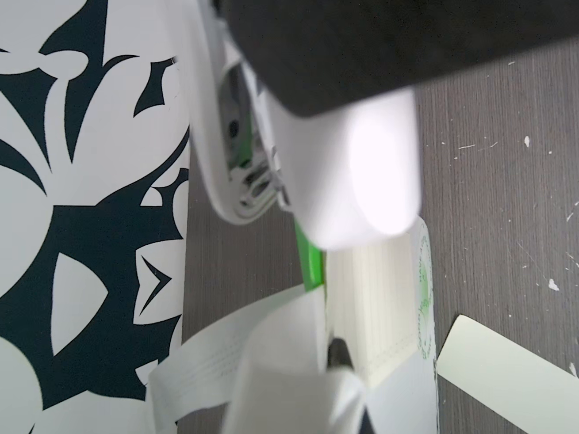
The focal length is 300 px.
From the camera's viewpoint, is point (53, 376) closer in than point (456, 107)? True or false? false
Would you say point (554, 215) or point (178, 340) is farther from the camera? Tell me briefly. Comparing point (178, 340) and point (554, 215), the more distant object is point (178, 340).
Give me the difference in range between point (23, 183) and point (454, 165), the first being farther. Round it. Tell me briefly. With point (454, 165) set to zero depth, point (23, 183) sits at 6 centimeters.
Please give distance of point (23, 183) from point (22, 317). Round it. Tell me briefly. Between point (23, 183) and point (22, 317), the distance is 14 centimeters.
